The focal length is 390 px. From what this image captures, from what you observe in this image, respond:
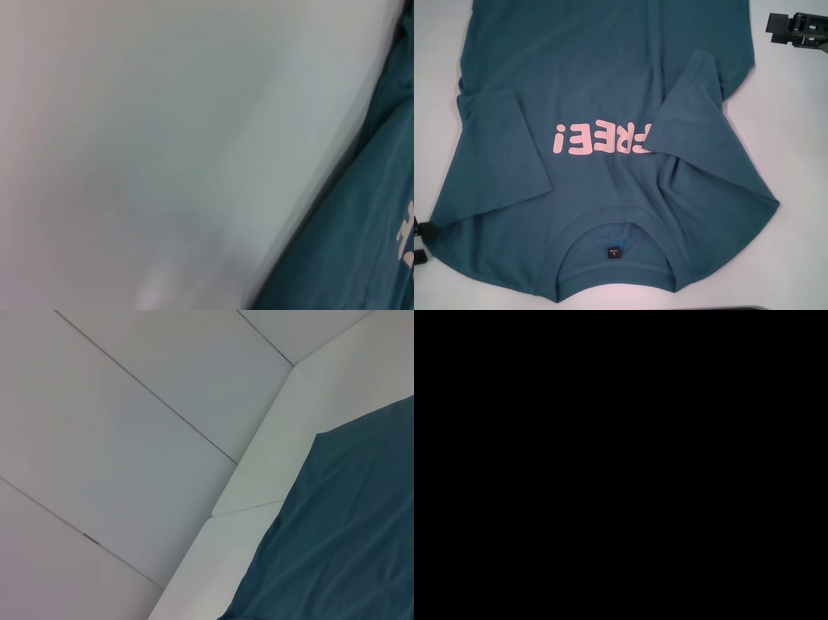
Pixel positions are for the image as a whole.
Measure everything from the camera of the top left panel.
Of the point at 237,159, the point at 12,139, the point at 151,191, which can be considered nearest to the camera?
the point at 12,139

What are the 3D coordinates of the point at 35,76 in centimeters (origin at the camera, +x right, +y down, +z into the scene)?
(-4.0, -2.0, 9.6)

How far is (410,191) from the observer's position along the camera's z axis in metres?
0.360

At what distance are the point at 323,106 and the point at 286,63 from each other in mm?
48

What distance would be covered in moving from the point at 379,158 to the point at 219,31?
15.6 centimetres

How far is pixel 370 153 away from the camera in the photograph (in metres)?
0.250

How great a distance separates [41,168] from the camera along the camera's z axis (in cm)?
10.2

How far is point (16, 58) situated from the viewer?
0.302 feet

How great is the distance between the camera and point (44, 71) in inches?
3.85

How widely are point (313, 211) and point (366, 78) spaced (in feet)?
0.312

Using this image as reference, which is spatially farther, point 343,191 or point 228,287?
point 343,191

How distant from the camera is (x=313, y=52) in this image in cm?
19.7

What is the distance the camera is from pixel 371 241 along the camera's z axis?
11.57 inches

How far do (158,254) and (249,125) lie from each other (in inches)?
2.58

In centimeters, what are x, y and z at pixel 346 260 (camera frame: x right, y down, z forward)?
(8.4, 6.0, 23.2)

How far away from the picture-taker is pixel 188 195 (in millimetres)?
146

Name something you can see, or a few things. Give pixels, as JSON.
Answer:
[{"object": "shirt", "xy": [362, 245]}]

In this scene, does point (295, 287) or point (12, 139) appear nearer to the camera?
point (12, 139)
